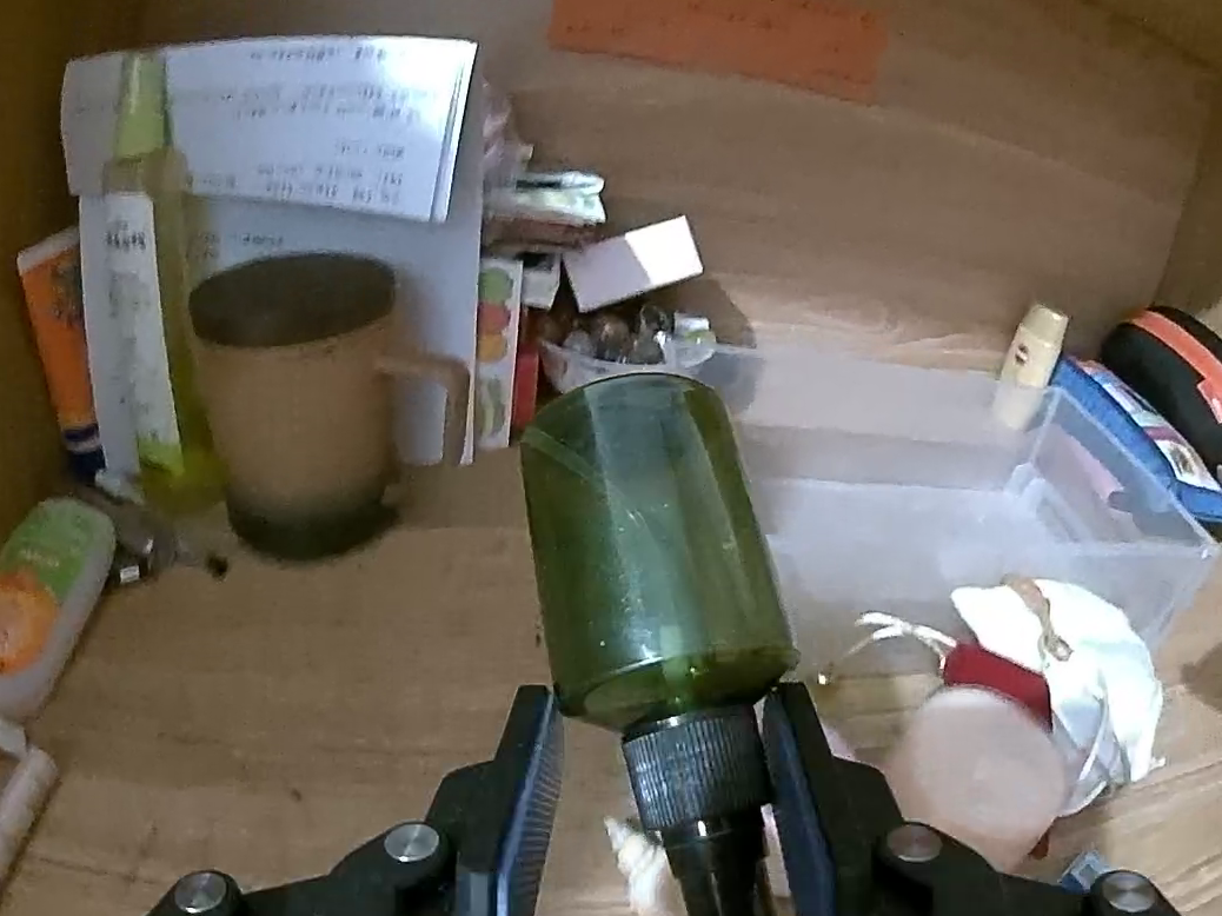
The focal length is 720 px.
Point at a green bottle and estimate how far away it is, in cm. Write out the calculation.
Location: (663, 615)
Endpoints: (556, 689), (788, 625)
Apparent size = sqrt((788 - 556)^2 + (689 - 625)^2) = 241 px
Actual size ≈ 3.7 cm
Distance from the camera = focal length * actual size / apparent size = 720 * 3.7 / 241 = 11.1 cm
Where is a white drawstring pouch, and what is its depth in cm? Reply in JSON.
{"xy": [1055, 631], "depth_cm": 23.9}
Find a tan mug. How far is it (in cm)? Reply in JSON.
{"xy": [297, 365], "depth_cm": 24.0}
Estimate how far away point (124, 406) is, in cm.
28.8
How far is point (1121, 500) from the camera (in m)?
0.342
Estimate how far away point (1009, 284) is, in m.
0.491
